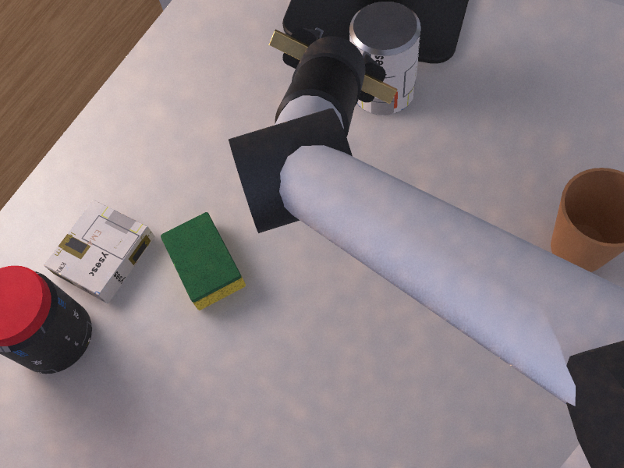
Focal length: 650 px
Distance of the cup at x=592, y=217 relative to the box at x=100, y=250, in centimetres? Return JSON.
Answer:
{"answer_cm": 50.9}
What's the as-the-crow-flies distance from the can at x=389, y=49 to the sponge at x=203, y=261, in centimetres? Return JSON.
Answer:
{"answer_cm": 28.7}
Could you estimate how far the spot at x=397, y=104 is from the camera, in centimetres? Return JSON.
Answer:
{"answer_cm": 74.0}
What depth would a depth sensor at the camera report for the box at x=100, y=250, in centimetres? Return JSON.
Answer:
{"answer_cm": 68.4}
